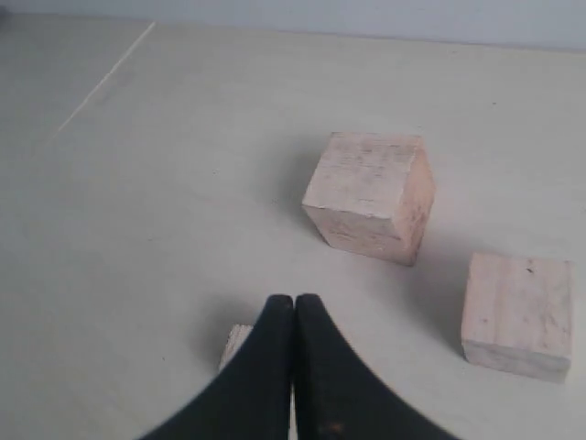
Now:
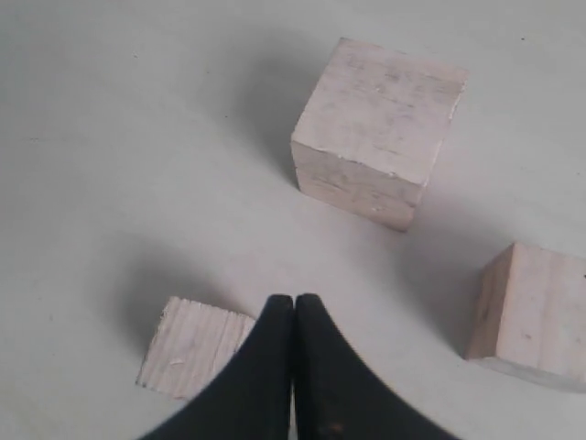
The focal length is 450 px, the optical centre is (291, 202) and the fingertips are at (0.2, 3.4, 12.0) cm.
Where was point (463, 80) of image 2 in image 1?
[416, 143]
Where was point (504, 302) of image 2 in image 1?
[465, 298]
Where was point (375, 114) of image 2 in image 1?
[356, 177]
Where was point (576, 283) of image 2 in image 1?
[522, 276]
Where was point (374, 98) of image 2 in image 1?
[356, 167]
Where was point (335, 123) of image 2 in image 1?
[330, 188]
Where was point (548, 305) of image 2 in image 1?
[499, 295]
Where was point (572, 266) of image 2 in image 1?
[518, 263]
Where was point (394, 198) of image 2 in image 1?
[383, 235]
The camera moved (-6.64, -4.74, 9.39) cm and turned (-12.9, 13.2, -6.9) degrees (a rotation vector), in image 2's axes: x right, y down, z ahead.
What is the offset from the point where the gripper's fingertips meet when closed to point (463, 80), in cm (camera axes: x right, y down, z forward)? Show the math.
Same point in image 1: (416, 143)
Lens distortion: small
With the camera's turn undone = (416, 143) rotated by (12.9, -13.2, 6.9) degrees = (325, 49)
Shift in x = 325 − 463 = -138 px
Pixels from centre = 325 − 291 = 34 px
Depth = (focal length × move right − pixels from centre × move ahead) ÷ shift = (450 × (-6.64) − 34 × 9.39) ÷ (-138) = (-2988 − 319.26) ÷ (-138) = -3307.26 ÷ (-138) = 24.0 cm
Right of the camera = (x − centre x) × depth ÷ focal length = (463 − 291) × 24.0 ÷ 450 = 9.2 cm
Down from the camera = (y − centre y) × depth ÷ focal length = (80 − 202) × 24.0 ÷ 450 = -6.5 cm
From the fingertips = (right, down, depth) − fingertips = (9.2, -6.5, 24.0) − (0.2, 3.4, 12.0) = (9.0, -9.9, 12.0) cm
Would the fingertips close on that exact spot? no
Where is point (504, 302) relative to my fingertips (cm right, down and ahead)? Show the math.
Same point in image 1: (465, 298)
Lens distortion: small
With the camera's turn undone = (465, 298) rotated by (12.9, -13.2, 6.9) degrees = (345, 205)
Shift in x = 345 − 504 = -159 px
Pixels from centre = 345 − 291 = 54 px
Depth = (focal length × move right − pixels from centre × move ahead) ÷ shift = (450 × (-6.64) − 54 × 9.39) ÷ (-159) = (-2988 − 507.06) ÷ (-159) = -3495.06 ÷ (-159) = 22.0 cm
Right of the camera = (x − centre x) × depth ÷ focal length = (504 − 291) × 22.0 ÷ 450 = 10.4 cm
Down from the camera = (y − centre y) × depth ÷ focal length = (302 − 202) × 22.0 ÷ 450 = 4.9 cm
From the fingertips = (right, down, depth) − fingertips = (10.4, 4.9, 22.0) − (0.2, 3.4, 12.0) = (10.2, 1.5, 10.0) cm
Would the fingertips close on that exact spot? no
